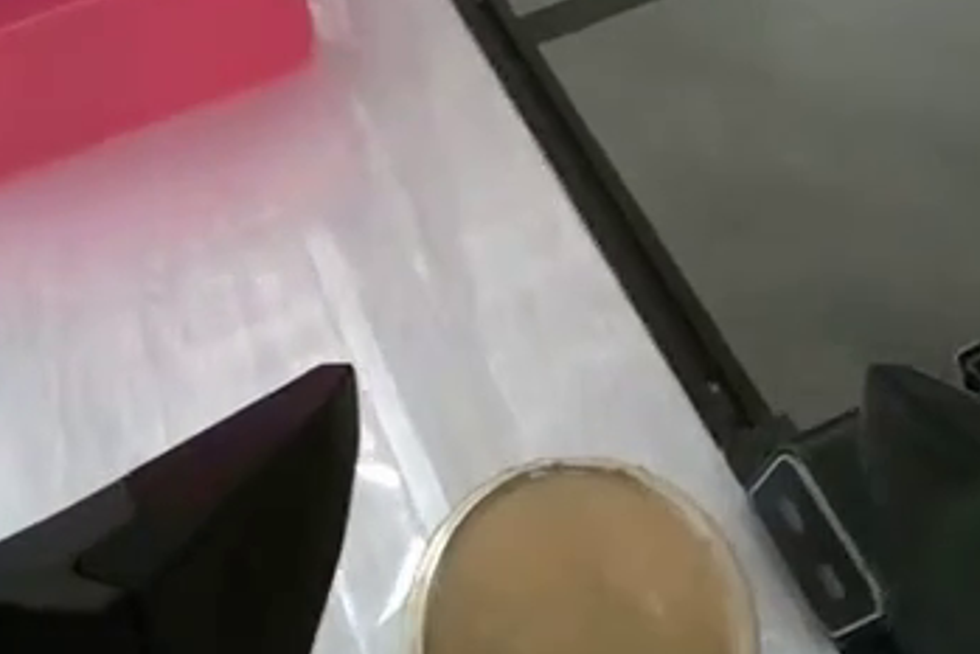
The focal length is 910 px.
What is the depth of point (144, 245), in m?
0.324
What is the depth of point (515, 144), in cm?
33.9
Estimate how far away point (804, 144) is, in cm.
130.0
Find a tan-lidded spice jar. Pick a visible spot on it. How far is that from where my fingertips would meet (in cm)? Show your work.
Where the fingertips would meet: at (621, 411), depth ≈ 11.0 cm
Tan-lidded spice jar: at (582, 610), depth ≈ 15.4 cm
Forward = object depth − fingertip depth = 15.4 − 11.0 = 4.4 cm
Right of the fingertips ≈ -0.2 cm
Down from the fingertips ≈ 4.2 cm
Straight-line distance = √(forward² + right² + down²) = √(4.4² + (-0.2)² + 4.2²) = 6.1 cm
